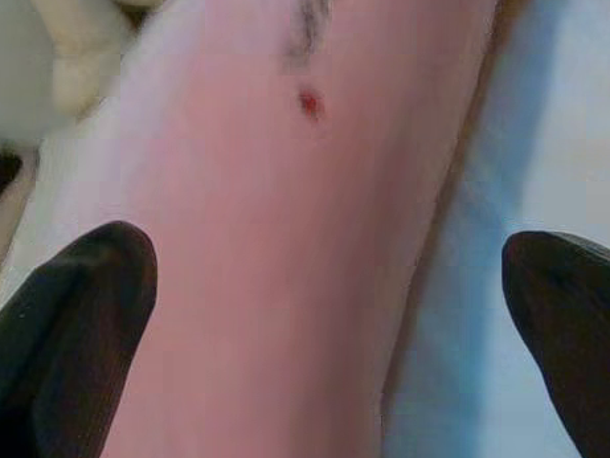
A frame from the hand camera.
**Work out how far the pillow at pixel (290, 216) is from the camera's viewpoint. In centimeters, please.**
19.0 cm

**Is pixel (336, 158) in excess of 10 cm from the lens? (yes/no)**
yes

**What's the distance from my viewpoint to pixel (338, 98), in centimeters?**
20.0 cm

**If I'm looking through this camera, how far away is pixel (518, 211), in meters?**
0.237 m

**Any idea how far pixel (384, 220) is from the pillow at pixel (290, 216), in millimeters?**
38 mm

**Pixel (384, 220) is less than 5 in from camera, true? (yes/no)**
no

